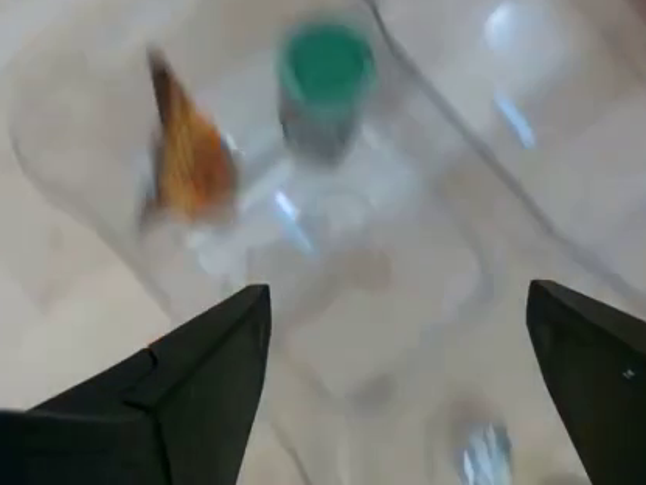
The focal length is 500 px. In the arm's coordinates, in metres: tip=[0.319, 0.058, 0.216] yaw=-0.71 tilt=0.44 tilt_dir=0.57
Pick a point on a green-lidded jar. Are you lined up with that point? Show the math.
Green-lidded jar: at (325, 73)
Where the gripper would land: (320, 262)
Gap right in the image: about -0.006 m
Gap up in the image: about 0.088 m
Image right, in the arm's axes = (cos(yaw), sin(yaw)) = (cos(-0.71), sin(-0.71)) = (0.758, -0.652)
Image up, in the arm's axes = (-sin(yaw), cos(yaw)) = (0.652, 0.758)
Move = gap right * image right + gap up * image up = -0.006 * (0.758, -0.652) + 0.088 * (0.652, 0.758) = (0.053, 0.071) m
Target = tip + move = (0.319, 0.058) + (0.053, 0.071) = (0.372, 0.129) m
Distance to move = sqrt(0.053^2 + 0.071^2) = 0.089 m
Lined up (within 0.02 m)? 0.089 >= 0.02, so no
